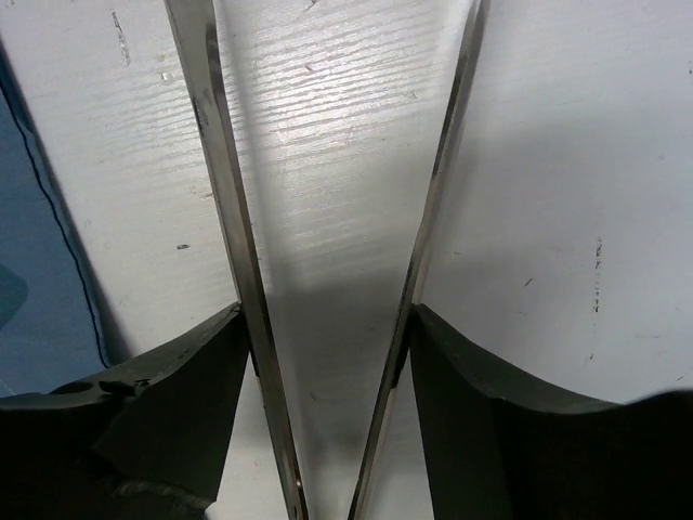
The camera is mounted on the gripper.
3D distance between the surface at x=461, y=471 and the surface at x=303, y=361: 85 millimetres
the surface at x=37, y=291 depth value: 153 millimetres
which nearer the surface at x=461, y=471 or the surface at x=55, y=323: The surface at x=461, y=471
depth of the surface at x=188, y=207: 145 millimetres
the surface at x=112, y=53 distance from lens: 133 millimetres
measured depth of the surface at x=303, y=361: 158 millimetres
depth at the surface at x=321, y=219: 143 millimetres
